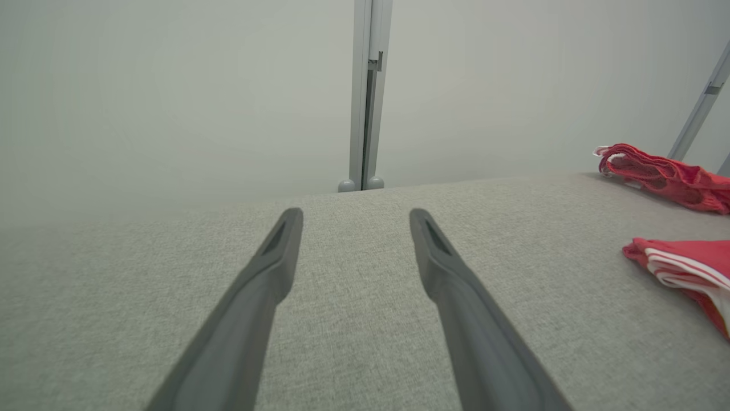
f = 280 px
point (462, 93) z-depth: 24.1 in.
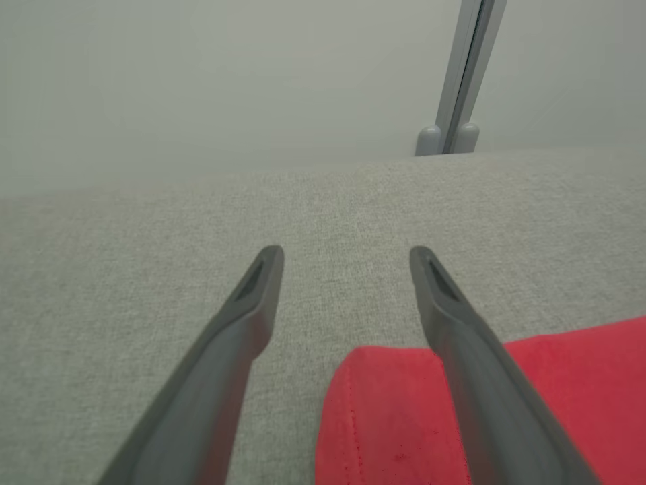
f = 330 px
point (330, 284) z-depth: 7.1 in.
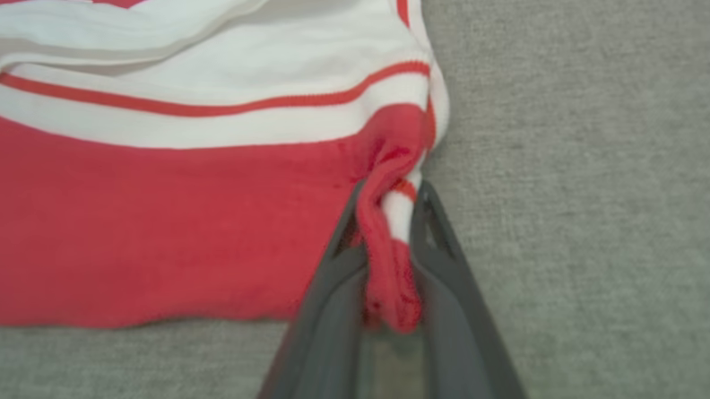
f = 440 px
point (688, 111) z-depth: 4.1 in.
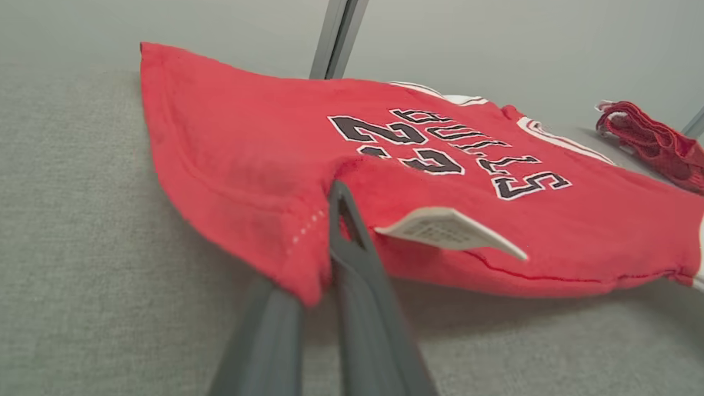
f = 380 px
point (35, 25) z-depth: 19.0 in.
